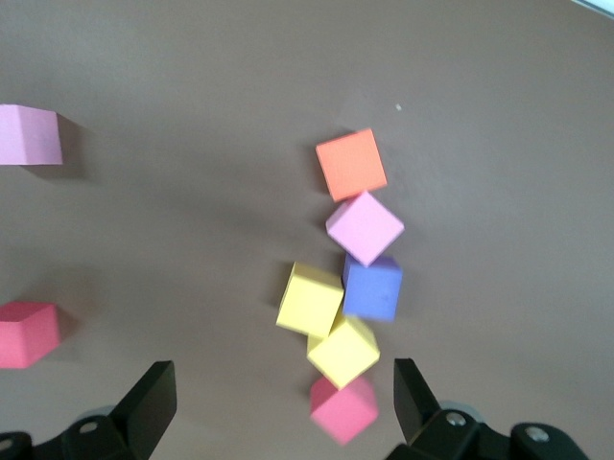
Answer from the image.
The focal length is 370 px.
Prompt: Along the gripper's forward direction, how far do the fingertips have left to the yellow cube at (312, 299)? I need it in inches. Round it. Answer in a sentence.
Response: The yellow cube at (312, 299) lies ahead of the gripper tips, along the gripper axis, by 10 inches.

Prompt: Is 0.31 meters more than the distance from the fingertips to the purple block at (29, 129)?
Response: no

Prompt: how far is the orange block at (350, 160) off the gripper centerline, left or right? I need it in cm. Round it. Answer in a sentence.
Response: The sideways correction needed to align the end effector with the orange block at (350, 160) is 6 centimeters right.

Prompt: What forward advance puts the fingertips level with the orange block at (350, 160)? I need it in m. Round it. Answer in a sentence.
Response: To be level with the orange block at (350, 160), the gripper must still advance 0.24 meters.

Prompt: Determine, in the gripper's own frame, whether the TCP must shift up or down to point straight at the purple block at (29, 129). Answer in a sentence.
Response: To aim directly at the purple block at (29, 129), the end effector must shift, in its own frame, up.

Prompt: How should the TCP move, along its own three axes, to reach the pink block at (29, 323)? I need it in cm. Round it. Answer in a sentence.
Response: Using the gripper's own axes, the move from the fingertips to the pink block at (29, 323) is 33 centimeters left, 8 centimeters down and 28 centimeters forward.

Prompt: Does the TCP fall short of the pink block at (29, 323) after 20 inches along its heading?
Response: no

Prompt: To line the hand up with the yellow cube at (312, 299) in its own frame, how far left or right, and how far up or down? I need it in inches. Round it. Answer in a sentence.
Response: In the end effector's frame, pointing the fingers straight at the yellow cube at (312, 299) calls for a shift of 1 inch right and 2 inches down.

